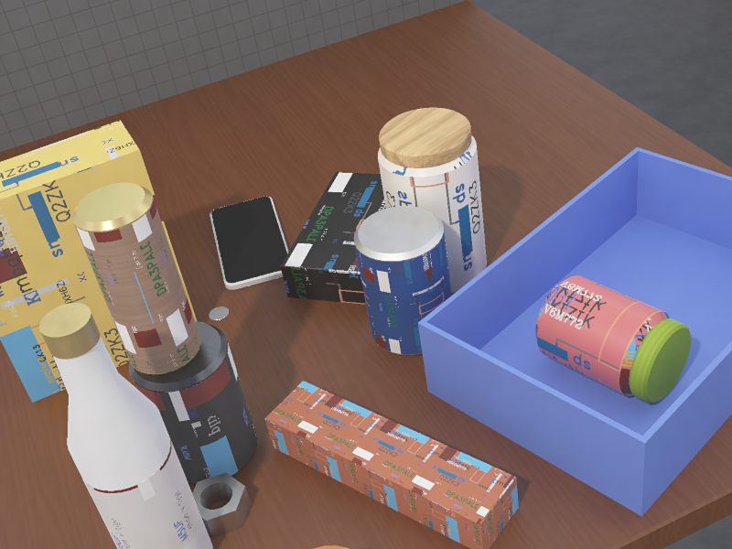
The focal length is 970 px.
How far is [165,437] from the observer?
2.033ft

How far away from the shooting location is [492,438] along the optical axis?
74.5cm

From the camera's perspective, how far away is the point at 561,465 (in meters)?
0.709

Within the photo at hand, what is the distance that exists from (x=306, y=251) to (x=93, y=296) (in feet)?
0.648

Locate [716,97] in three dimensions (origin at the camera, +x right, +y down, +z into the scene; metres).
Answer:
(0.861, -0.434, 2.379)

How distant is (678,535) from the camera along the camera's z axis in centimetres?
67.9

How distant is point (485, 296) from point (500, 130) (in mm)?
360

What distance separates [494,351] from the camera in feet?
2.674

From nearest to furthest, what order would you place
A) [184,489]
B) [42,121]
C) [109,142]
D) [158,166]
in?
[184,489] → [109,142] → [158,166] → [42,121]

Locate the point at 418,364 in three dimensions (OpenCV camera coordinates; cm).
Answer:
(4.5, 7.6, 82.1)

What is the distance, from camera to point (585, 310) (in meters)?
0.739

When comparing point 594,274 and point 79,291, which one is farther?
point 594,274

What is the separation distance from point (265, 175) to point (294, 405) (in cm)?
41.0

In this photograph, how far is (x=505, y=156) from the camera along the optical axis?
1055mm

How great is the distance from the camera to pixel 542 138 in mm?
1074

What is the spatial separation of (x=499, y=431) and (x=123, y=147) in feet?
1.226

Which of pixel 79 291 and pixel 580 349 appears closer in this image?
pixel 580 349
